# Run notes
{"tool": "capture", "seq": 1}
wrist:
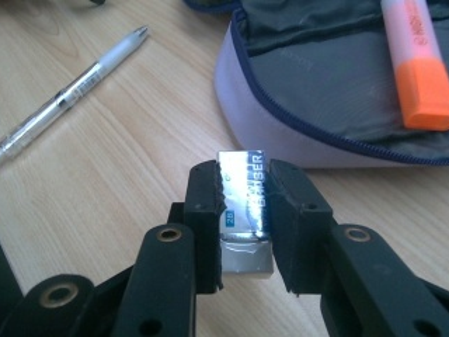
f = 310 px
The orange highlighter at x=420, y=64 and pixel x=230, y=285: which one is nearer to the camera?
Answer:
Should be pixel x=230, y=285.
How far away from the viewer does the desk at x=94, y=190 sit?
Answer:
17 cm or so.
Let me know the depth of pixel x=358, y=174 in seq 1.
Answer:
Pixel x=358, y=174 in seq 1 sits about 17 cm away.
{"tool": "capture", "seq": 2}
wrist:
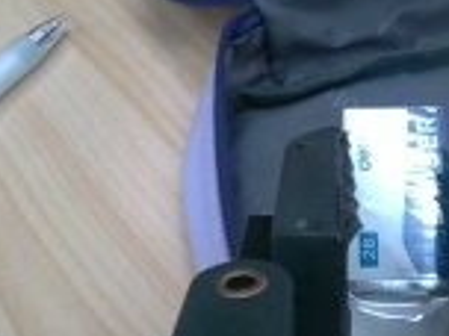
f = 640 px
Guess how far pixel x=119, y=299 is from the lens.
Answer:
Around 19 cm.
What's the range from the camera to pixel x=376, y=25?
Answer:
Roughly 21 cm from the viewpoint.
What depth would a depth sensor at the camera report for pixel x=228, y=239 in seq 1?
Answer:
That's 9 cm.
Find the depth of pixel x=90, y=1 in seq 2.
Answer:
That's 26 cm.
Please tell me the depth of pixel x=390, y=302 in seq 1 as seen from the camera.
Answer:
5 cm from the camera.
